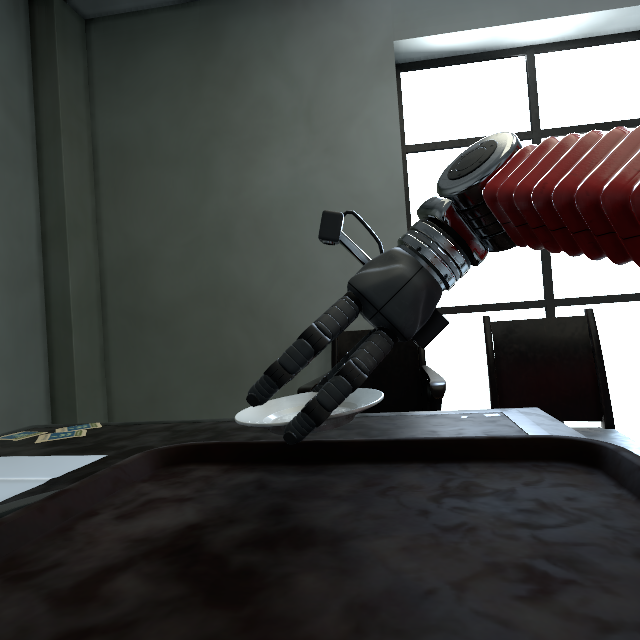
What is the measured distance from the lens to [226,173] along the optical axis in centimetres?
223.8

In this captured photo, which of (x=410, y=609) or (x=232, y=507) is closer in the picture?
(x=410, y=609)

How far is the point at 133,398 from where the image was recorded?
2.28m

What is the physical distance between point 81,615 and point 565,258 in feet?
8.09

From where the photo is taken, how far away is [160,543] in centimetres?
29.7

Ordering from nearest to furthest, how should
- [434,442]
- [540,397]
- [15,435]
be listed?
[434,442] → [15,435] → [540,397]

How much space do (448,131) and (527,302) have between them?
0.96m

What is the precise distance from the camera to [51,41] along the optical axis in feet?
7.03

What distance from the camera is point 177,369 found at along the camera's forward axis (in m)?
2.26

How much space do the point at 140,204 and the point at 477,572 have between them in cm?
239.8

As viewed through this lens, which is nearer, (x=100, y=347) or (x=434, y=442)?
(x=434, y=442)

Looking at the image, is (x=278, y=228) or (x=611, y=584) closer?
(x=611, y=584)

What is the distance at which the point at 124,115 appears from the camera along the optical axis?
2.31 meters

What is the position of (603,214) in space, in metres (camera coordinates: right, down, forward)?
(0.154, -0.057, 0.243)

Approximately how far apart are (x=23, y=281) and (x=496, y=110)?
2424mm

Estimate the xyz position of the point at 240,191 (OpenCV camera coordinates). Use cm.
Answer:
(-39.5, -63.9, 222.8)

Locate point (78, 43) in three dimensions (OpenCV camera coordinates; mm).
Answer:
(-1231, -1410, 2285)

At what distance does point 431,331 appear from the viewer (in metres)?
0.37

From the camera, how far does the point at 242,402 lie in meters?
2.21

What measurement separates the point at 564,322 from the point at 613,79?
1347mm

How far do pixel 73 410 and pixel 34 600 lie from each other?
2.13 m

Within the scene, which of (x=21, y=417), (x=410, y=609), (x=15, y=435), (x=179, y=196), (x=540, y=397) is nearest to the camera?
(x=410, y=609)

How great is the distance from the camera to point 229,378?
7.291 ft
